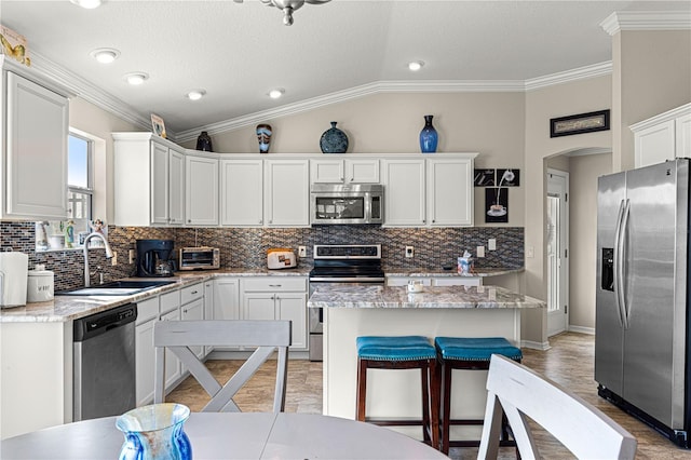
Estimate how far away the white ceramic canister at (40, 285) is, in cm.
281.2
